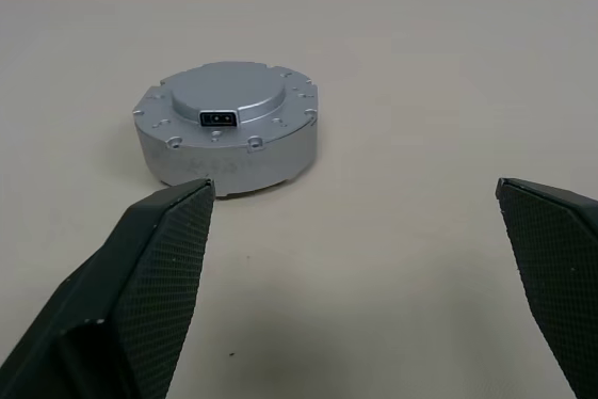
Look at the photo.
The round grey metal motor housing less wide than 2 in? No.
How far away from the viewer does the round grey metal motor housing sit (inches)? 7.5 in.
